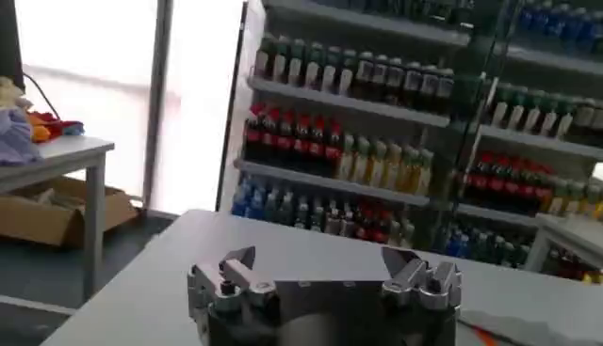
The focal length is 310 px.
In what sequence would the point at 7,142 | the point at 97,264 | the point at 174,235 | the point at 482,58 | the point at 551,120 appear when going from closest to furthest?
the point at 174,235 → the point at 7,142 → the point at 97,264 → the point at 482,58 → the point at 551,120

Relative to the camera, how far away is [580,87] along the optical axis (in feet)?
5.011

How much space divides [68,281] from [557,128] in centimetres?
230.6

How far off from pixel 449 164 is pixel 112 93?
1.978m

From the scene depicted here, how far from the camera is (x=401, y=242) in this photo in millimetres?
1426

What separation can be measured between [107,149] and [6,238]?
48.72 inches

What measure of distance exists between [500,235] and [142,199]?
6.851 feet

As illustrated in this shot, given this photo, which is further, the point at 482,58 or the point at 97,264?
the point at 482,58

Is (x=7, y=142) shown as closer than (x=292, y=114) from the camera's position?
Yes

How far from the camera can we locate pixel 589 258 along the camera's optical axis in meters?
1.024

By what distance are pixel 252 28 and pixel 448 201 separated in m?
1.070

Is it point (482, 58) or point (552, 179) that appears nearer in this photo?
point (482, 58)

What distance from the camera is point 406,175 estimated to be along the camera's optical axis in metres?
1.382

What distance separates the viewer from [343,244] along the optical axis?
1.972 feet

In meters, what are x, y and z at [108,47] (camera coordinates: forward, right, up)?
(1.881, -1.181, 0.792)

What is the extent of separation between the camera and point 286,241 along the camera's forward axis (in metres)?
0.569

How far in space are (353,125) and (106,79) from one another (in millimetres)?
1552

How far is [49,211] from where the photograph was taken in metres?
1.593

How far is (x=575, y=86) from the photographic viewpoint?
151.8cm

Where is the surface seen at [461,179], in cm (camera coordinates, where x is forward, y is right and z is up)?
(123.3, 63.2, -0.8)

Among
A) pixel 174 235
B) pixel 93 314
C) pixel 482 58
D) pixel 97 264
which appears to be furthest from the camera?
pixel 482 58

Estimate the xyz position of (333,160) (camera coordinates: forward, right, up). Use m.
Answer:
(1.385, 0.136, 0.075)

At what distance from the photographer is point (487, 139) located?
1.615 meters
